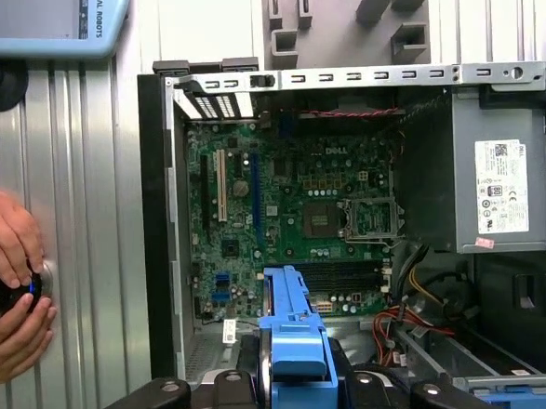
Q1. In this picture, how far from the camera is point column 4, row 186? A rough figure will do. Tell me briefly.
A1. It's about 0.46 m away.

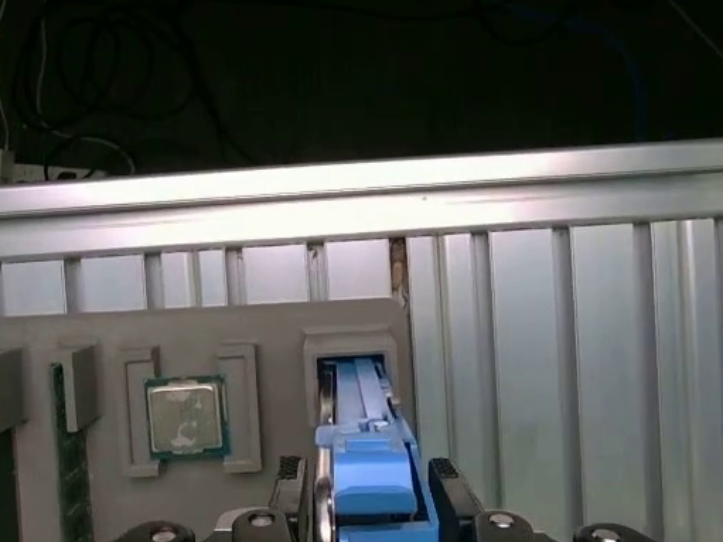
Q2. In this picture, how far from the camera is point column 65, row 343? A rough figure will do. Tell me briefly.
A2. It's about 0.26 m away.

